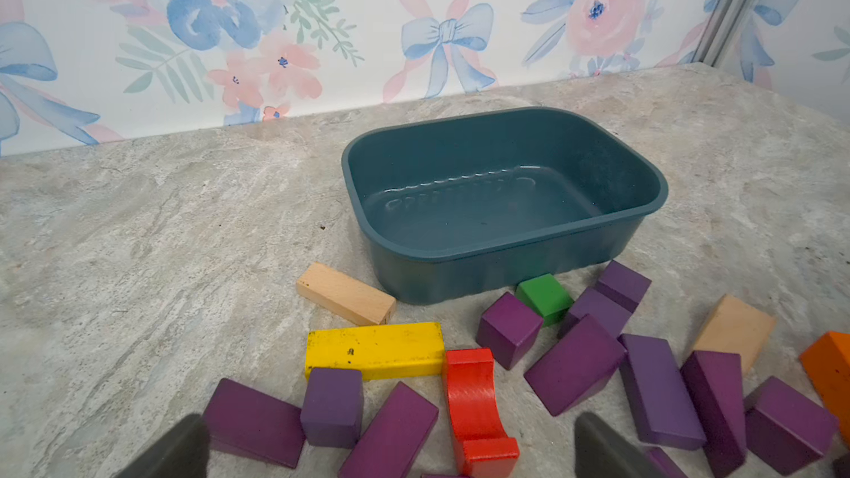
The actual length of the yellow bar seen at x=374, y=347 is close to 90 mm.
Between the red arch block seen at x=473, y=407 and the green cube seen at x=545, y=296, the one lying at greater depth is the green cube.
